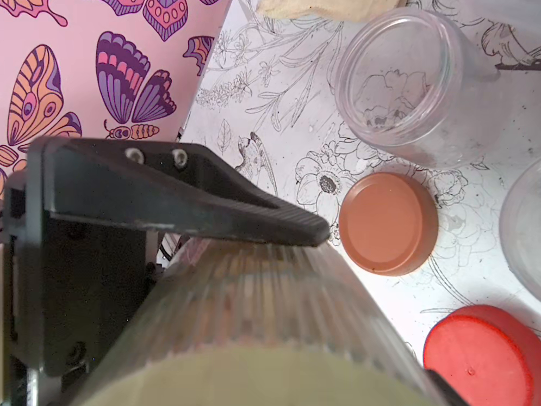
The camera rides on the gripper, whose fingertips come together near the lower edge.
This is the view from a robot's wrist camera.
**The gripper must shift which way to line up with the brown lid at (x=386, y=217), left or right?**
Right.

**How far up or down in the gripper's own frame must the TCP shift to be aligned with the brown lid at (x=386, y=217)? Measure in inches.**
2.8 in down.

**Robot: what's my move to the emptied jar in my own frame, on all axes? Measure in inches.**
3.7 in to the right, 1.4 in up and 5.7 in forward.

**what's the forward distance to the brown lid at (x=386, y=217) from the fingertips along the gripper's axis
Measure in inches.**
Approx. 8.0 in.

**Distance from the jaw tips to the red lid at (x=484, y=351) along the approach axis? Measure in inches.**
Approx. 4.0 in.

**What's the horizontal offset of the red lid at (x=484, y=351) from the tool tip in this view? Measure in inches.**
5.6 in to the right.

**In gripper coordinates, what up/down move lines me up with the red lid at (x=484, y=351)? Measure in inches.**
4.0 in down.

